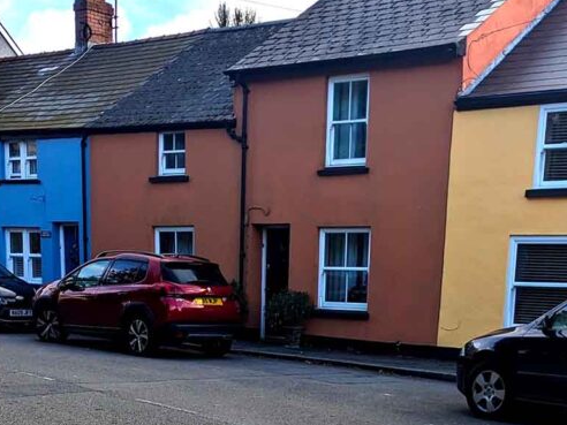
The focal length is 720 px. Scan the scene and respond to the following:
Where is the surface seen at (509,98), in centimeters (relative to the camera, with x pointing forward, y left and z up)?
(1196, -379, 191)

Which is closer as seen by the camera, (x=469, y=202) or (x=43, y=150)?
(x=469, y=202)

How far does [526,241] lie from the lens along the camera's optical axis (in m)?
11.9

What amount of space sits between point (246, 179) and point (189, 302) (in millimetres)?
4048

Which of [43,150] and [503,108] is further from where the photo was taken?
[43,150]

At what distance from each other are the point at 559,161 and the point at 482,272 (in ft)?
7.31

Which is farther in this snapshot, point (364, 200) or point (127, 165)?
point (127, 165)

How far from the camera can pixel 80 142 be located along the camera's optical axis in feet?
58.9

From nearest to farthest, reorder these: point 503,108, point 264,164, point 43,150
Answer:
1. point 503,108
2. point 264,164
3. point 43,150

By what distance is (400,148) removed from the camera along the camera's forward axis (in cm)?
1315

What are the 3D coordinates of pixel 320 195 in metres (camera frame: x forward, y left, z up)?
(14.11, -0.74, 0.34)

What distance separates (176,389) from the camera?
905cm

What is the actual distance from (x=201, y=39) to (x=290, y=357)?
10.8 m

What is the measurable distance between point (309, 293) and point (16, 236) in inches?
374

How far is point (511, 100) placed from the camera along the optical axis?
39.2ft

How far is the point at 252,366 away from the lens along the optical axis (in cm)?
1180

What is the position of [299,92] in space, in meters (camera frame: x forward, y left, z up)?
(14.39, -0.31, 2.41)

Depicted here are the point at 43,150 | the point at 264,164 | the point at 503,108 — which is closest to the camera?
the point at 503,108

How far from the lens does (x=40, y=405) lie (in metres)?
7.67

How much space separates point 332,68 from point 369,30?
1.13m

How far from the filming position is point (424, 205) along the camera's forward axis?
12.9 meters

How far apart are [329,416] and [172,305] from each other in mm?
4426

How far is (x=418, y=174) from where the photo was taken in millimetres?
12946
